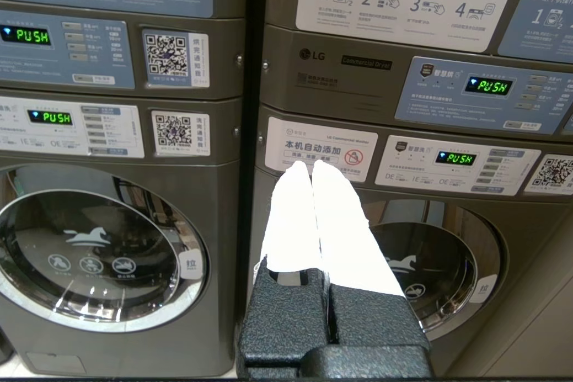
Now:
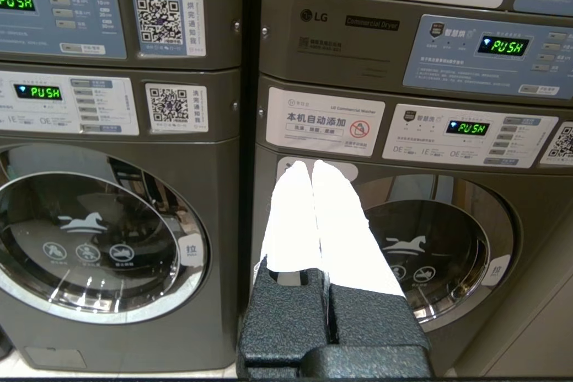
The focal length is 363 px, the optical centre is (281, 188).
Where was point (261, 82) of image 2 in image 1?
[261, 112]
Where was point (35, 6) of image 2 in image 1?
[50, 41]
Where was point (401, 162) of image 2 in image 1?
[393, 188]
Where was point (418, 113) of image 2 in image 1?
[409, 144]
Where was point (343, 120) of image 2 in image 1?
[338, 148]
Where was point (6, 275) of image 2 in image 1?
[12, 284]
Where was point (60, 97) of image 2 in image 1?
[70, 122]
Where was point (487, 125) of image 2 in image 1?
[474, 156]
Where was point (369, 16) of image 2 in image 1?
[364, 56]
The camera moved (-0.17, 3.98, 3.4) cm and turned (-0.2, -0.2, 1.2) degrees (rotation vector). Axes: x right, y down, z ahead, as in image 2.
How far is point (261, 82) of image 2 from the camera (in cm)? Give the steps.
In image 1: (261, 112)
Lens distortion: small
With the camera's turn undone = (261, 112) rotated by (0.2, 0.2, -1.2) degrees = (261, 111)
Disparity in y = 111 - 82 = 29 px
Pixels from centre = 111 - 188 = -77 px
Depth = (focal length * move down - pixels from centre * move ahead) / disparity = (363 * 3.98 - (-77) * 3.4) / 29 = (1444.74 - (-261.8)) / 29 = 1706.54 / 29 = 58.8 cm
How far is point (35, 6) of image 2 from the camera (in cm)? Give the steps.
In image 1: (50, 41)
Lens distortion: small
With the camera's turn undone = (50, 41) rotated by (0.2, 0.2, -1.2) degrees = (48, 45)
Disparity in y = 45 - 6 = 39 px
Pixels from centre = 45 - 188 = -143 px
Depth = (focal length * move down - pixels from centre * move ahead) / disparity = (363 * 3.98 - (-143) * 3.4) / 39 = (1444.74 - (-486.2)) / 39 = 1930.94 / 39 = 49.5 cm
